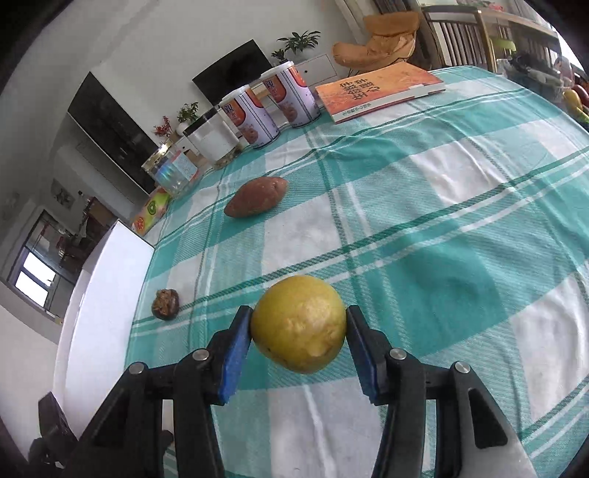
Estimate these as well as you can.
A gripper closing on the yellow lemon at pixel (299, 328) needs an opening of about 1.8 inches.
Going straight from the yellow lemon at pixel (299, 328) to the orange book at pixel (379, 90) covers 14.3 inches.
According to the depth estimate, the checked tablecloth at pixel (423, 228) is 6.1 inches from the camera.
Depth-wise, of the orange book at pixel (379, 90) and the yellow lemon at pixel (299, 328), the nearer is the yellow lemon.
